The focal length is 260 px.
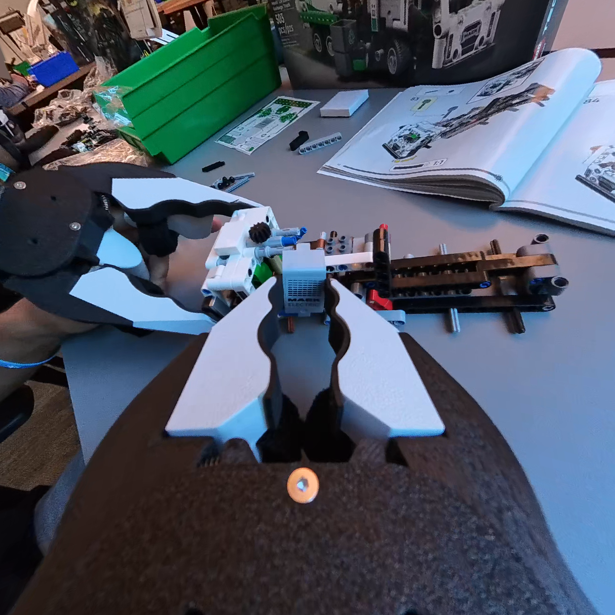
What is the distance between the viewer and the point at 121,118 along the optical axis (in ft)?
1.334

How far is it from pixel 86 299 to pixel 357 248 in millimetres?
170

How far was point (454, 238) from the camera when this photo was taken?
7.76 inches

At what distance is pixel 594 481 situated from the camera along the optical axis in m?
0.111

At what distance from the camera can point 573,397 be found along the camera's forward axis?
0.127 meters

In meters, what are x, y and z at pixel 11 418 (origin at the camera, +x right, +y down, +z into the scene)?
(-0.366, 0.137, 0.319)

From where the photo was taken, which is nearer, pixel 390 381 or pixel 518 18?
pixel 390 381

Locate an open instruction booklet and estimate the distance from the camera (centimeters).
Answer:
(466, 133), 22.7 centimeters

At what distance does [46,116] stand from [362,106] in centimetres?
143.3

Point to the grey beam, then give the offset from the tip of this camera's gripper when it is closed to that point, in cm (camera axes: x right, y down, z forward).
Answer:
(318, 142), offset (1.5, -19.1, 17.1)

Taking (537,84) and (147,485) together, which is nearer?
(147,485)

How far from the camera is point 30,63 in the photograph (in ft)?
7.248

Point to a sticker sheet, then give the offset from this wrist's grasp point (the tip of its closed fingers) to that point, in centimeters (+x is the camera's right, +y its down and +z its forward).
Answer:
(267, 123), offset (-6.4, -28.2, 26.4)

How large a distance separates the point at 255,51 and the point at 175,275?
16.68 inches

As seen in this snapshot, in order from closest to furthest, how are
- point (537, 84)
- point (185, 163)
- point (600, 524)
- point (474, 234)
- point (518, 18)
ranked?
point (600, 524), point (474, 234), point (537, 84), point (518, 18), point (185, 163)

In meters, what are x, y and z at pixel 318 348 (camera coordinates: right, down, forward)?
(0.008, 0.029, 0.182)

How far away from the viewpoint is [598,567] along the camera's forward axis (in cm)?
9.9

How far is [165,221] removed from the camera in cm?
19.7

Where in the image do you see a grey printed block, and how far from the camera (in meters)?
(303, 273), 0.141 meters

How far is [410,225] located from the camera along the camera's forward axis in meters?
0.217

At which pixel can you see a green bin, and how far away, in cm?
(200,83), 40.3 cm

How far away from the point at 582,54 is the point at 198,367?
1.262 feet
